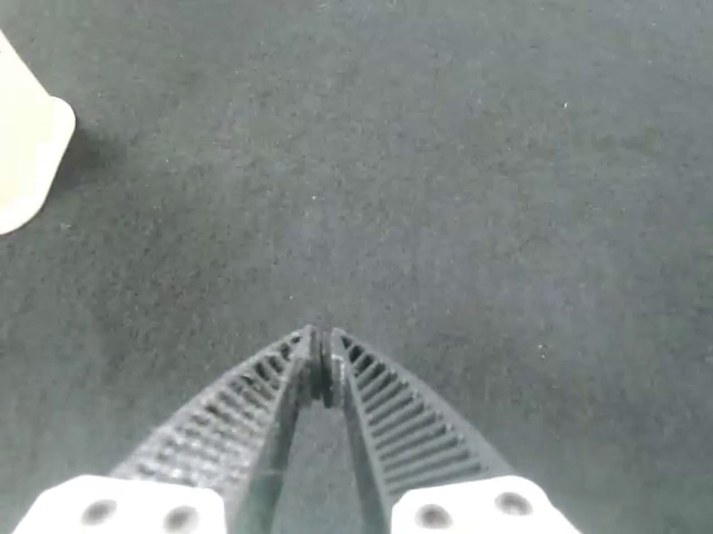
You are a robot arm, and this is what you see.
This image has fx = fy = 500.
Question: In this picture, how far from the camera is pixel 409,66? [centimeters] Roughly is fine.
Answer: 22

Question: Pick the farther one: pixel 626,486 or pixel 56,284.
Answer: pixel 56,284

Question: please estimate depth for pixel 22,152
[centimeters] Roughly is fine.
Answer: 21

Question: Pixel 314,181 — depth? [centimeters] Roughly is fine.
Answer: 20

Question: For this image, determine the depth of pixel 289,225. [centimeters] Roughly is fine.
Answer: 19

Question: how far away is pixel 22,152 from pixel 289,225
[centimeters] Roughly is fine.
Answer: 12

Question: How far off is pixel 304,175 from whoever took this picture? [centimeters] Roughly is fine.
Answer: 20

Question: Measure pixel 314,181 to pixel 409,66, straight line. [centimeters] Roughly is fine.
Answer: 7

